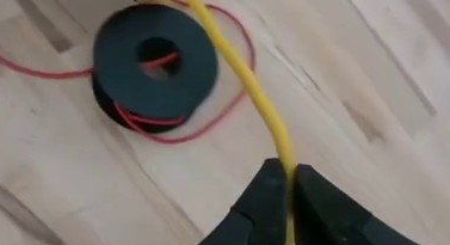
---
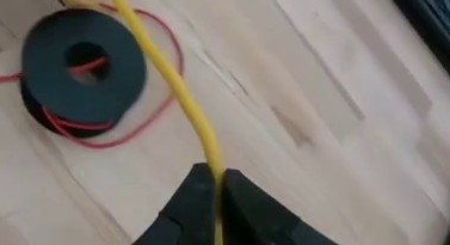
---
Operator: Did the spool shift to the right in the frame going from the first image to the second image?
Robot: No
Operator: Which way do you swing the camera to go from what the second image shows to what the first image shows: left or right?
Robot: Left
